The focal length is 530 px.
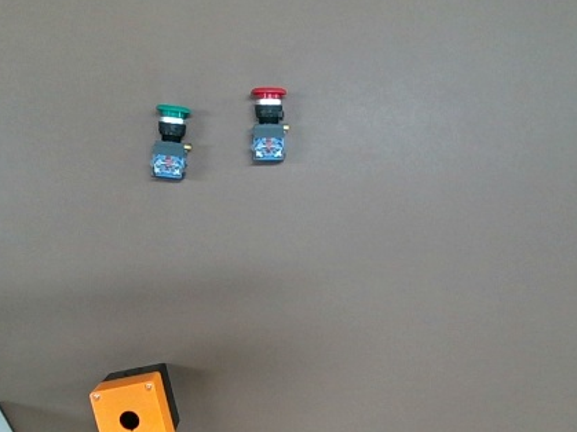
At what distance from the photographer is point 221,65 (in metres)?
0.603

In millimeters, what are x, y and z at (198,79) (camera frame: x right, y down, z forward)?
(-99, -151, 604)

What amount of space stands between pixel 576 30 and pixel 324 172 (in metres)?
0.318

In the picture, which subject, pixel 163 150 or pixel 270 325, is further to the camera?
pixel 270 325

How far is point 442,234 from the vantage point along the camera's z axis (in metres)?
0.617

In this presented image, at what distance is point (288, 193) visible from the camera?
613 mm

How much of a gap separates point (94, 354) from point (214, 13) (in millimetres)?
415

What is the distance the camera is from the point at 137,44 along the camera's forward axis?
0.601 m

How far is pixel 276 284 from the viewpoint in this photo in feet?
2.031

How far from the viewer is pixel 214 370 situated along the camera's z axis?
2.050ft

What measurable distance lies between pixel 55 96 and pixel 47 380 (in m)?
0.333

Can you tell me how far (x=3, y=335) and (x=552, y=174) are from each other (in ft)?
2.195

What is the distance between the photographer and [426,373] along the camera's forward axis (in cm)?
62.7

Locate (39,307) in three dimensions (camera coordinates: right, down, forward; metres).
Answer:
(-0.294, 0.108, 0.618)

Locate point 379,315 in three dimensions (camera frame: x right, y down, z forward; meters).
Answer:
(0.107, 0.118, 0.622)

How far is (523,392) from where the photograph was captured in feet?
2.063

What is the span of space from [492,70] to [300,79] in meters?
0.213

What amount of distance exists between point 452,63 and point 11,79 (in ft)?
1.608

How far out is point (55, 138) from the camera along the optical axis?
1.989ft
